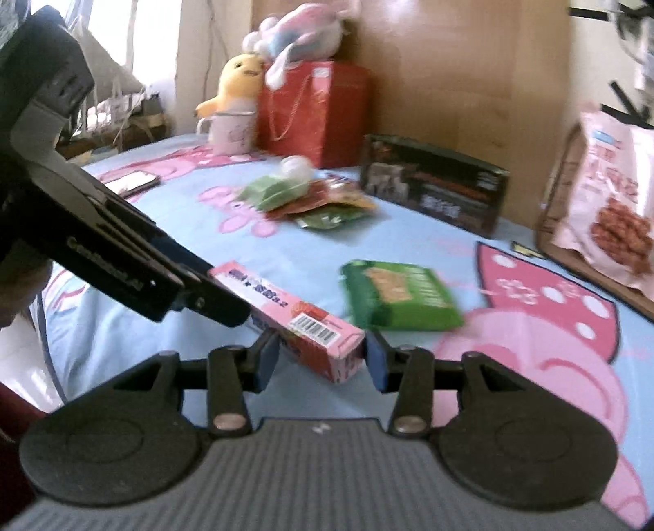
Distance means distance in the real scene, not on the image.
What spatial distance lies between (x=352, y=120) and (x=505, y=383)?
534 mm

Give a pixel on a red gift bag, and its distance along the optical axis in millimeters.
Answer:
(319,110), 473 millimeters

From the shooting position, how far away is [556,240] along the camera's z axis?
1.149 ft

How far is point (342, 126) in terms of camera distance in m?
0.504

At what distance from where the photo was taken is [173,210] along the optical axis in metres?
0.320

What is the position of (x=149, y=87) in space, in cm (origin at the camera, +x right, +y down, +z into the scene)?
(-55.6, -57.0, 75.7)

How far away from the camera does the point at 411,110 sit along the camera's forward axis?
1.602 feet

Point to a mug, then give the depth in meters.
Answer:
(231, 133), 0.529 meters

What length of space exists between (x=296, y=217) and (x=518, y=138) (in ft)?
1.279

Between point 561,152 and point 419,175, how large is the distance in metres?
0.272

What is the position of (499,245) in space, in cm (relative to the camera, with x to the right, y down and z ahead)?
(21.9, -2.0, 32.2)

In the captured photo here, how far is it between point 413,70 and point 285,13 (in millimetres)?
365

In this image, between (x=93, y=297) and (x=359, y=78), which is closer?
(x=93, y=297)

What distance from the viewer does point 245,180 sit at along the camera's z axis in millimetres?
422

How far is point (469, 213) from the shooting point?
0.339 m

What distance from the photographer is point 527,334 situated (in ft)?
0.615

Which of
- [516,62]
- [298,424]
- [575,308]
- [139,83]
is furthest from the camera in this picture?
[139,83]

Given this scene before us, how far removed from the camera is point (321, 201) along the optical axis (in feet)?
1.036

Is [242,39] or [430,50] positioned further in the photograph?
[242,39]
